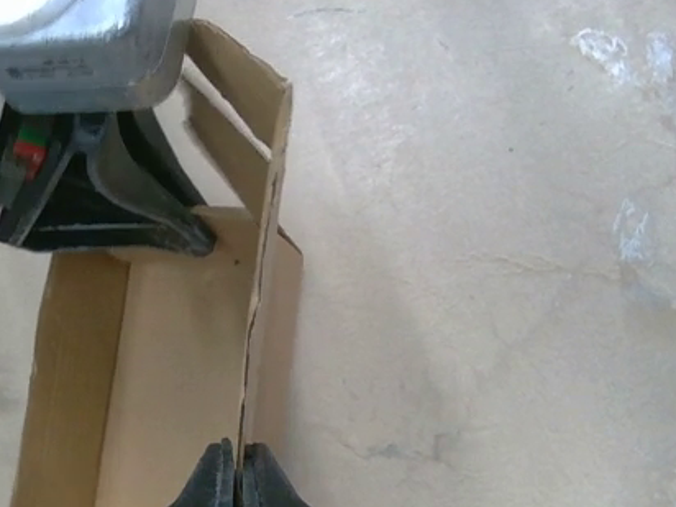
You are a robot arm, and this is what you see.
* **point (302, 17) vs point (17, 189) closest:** point (17, 189)
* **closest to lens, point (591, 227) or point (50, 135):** point (50, 135)
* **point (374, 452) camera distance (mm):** 311
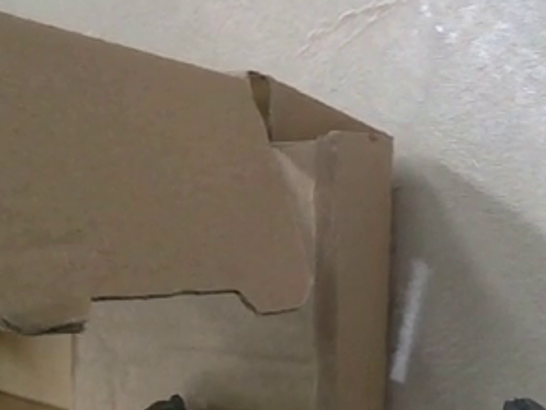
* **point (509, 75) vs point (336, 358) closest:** point (336, 358)
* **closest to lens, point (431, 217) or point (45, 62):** point (45, 62)
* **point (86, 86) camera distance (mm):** 112
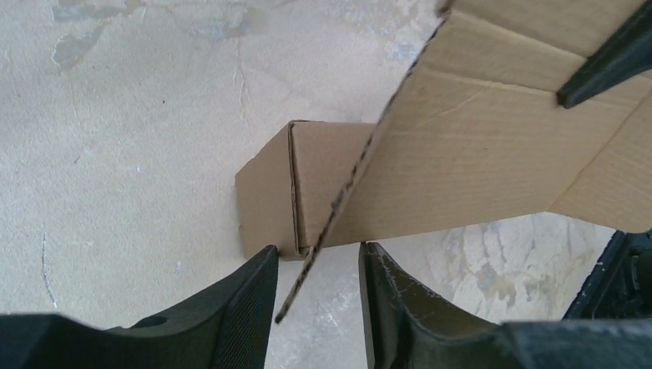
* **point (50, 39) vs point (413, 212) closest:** point (413, 212)
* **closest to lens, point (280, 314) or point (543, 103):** point (543, 103)
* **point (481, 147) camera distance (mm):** 130
